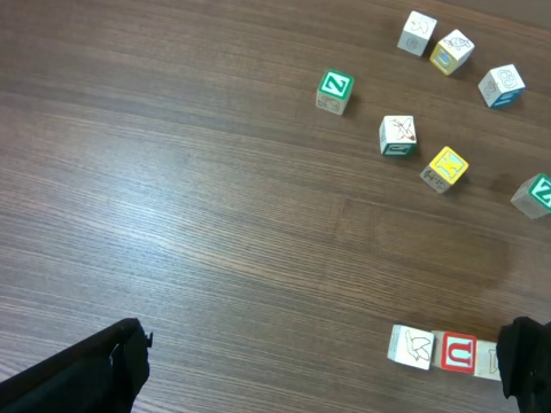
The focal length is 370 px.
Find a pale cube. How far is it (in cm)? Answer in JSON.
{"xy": [418, 28], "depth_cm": 40.7}
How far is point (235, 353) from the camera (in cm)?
32.7
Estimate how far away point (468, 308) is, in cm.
35.3
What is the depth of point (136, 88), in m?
0.395
